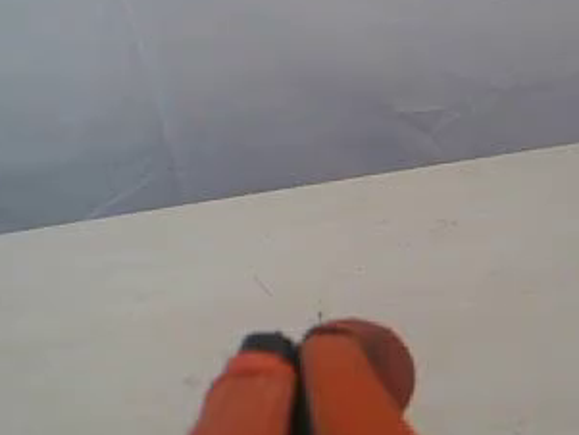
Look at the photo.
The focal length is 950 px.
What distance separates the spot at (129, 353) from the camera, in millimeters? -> 567 millimeters
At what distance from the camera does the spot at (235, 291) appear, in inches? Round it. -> 24 inches
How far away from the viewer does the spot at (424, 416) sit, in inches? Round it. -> 18 inches
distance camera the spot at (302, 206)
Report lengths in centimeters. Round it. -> 69 centimeters
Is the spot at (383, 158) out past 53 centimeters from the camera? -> yes
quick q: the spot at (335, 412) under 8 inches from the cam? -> yes
